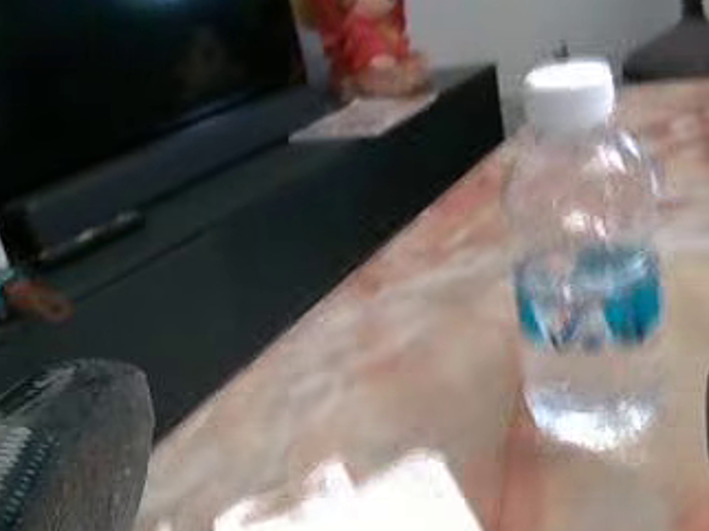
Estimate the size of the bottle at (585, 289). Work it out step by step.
True size ~ 14.7 cm
Edge pixels: (573, 63), (594, 448)
Size in pixels = sqrt((594 - 573)**2 + (448 - 63)**2) = 386 px
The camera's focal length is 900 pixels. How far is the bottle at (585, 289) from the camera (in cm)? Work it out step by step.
Depth = focal length * true size / size in pixels = 900 * 14.7 / 386 = 34.3 cm
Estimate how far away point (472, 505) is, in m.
0.334
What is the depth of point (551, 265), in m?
0.328
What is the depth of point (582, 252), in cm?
32.1
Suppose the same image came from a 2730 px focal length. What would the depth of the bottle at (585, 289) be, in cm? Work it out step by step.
Depth = focal length * true size / size in pixels = 2730 * 14.7 / 386 = 104.0 cm
